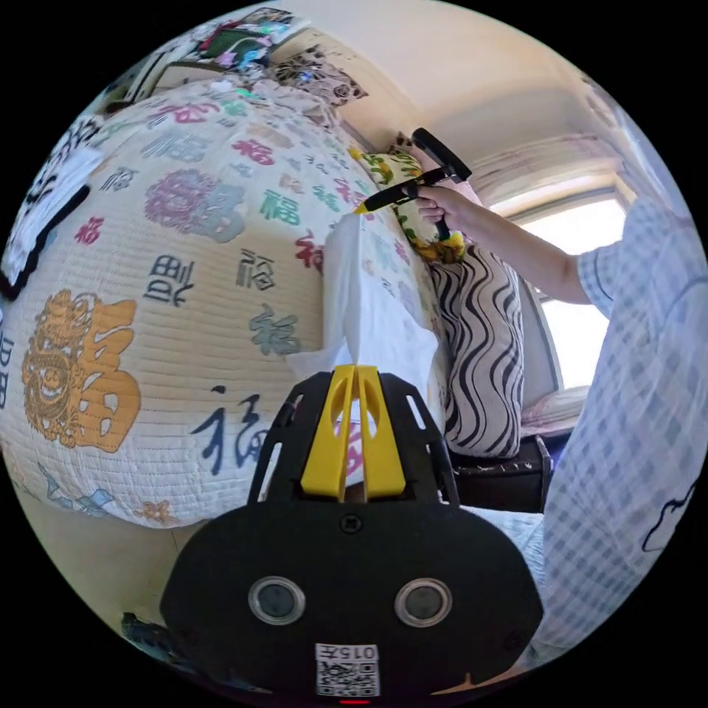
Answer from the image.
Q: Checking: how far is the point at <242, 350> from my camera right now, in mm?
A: 260 mm.
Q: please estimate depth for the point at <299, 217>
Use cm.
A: The point at <299, 217> sits about 39.4 cm away.
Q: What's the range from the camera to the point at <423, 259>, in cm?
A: Depth: 115.4 cm.
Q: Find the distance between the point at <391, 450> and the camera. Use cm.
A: Maybe 7.3 cm.
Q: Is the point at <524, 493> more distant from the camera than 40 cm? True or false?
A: true
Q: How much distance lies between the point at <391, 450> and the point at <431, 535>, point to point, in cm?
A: Best guess: 3.5 cm.
